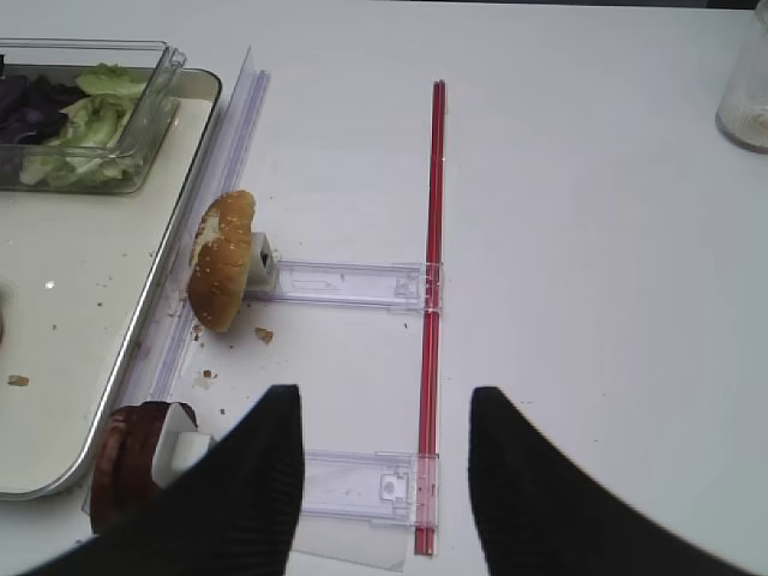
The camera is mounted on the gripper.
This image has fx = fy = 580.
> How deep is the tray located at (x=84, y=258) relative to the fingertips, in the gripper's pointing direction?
29.7 centimeters
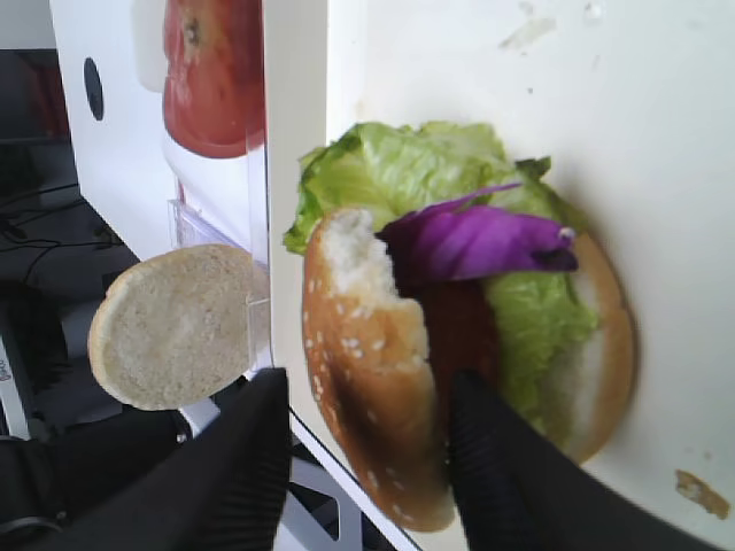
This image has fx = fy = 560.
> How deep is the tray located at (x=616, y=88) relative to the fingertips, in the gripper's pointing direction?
4.1 centimeters
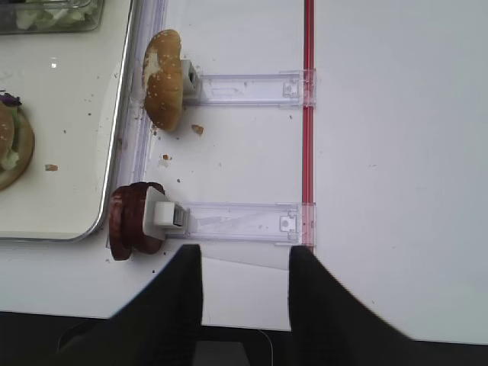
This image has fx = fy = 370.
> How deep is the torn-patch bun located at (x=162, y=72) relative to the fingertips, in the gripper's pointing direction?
21.9 centimeters
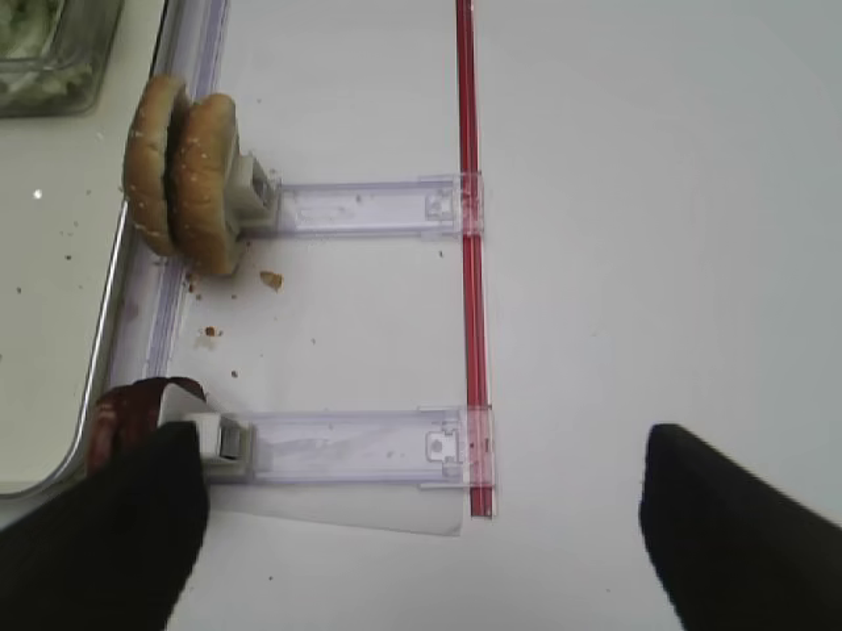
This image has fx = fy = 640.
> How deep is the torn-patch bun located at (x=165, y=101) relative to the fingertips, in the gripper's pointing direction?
20.2 centimeters
